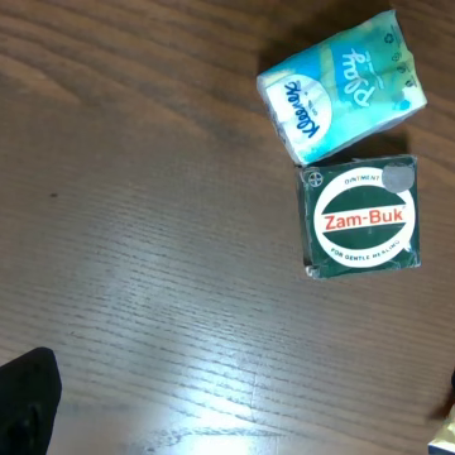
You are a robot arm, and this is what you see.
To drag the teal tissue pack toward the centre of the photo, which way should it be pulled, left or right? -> left
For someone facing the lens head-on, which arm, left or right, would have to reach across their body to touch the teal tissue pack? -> right
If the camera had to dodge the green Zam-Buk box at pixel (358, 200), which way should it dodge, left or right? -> left
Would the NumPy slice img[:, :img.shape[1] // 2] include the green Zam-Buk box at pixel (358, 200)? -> no
